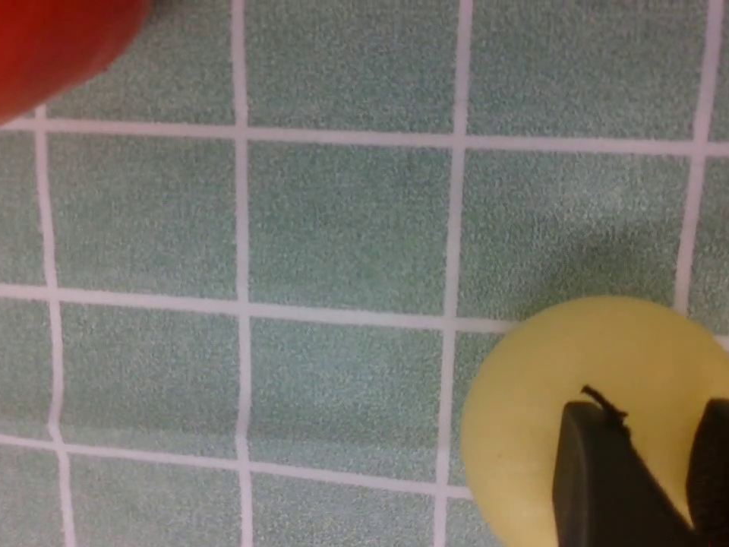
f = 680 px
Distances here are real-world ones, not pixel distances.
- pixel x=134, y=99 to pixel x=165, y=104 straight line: 0.8 centimeters
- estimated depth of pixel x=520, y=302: 15.0 centimeters
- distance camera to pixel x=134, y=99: 15.7 centimeters
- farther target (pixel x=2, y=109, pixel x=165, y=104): pixel x=165, y=104
